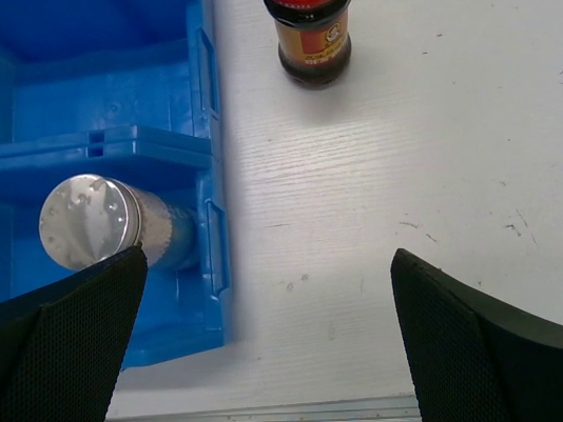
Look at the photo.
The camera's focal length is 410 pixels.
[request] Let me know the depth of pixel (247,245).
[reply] 378 mm
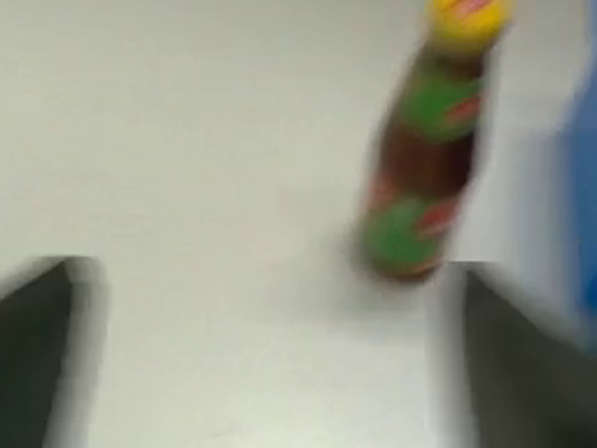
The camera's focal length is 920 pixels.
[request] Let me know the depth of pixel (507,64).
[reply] 602 mm
